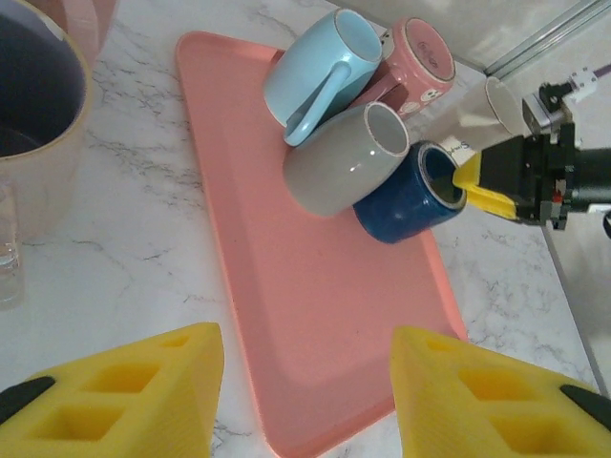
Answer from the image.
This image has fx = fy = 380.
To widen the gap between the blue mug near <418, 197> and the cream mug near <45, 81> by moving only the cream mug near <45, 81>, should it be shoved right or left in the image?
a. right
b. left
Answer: b
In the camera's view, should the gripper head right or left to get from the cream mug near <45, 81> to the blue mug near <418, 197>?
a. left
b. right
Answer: b
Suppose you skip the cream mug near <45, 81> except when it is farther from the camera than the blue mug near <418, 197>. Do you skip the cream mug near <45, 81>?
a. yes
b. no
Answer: a
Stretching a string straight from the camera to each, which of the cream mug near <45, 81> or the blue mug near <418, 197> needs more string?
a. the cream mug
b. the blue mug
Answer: b
